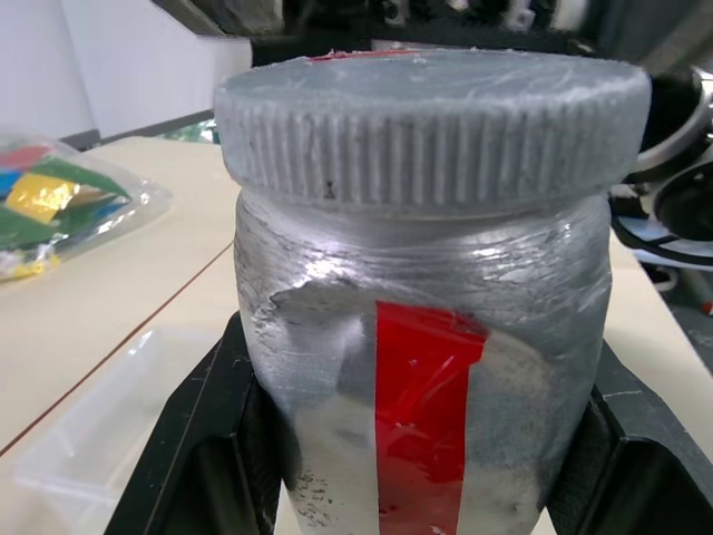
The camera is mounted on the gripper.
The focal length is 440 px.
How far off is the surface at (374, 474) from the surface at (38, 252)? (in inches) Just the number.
14.9
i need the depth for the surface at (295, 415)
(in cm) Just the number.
6.2
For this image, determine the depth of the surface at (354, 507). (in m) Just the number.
0.066
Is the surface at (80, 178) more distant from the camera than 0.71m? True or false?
False
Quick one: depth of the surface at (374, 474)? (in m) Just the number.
0.061
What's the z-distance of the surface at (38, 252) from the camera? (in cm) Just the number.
34.1
